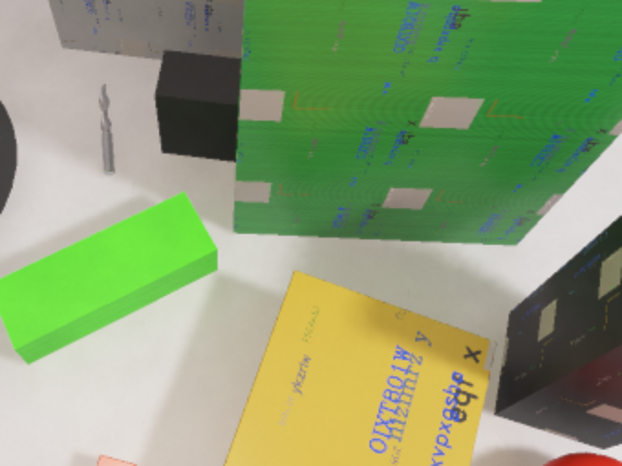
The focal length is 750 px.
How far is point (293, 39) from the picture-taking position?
346mm

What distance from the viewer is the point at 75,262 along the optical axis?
1.598 ft

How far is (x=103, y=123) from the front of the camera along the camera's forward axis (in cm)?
57.0

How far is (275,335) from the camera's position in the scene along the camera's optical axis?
0.46 m

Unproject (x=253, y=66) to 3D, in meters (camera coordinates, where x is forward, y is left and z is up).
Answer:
(0.365, 0.029, 0.083)

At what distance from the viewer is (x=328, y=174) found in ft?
1.54

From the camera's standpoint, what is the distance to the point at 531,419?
0.51m

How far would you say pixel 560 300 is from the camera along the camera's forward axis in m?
0.46

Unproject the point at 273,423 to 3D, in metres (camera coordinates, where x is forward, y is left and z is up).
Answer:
(0.440, 0.023, -0.110)

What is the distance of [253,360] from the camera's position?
0.52 metres

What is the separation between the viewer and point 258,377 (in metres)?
0.45
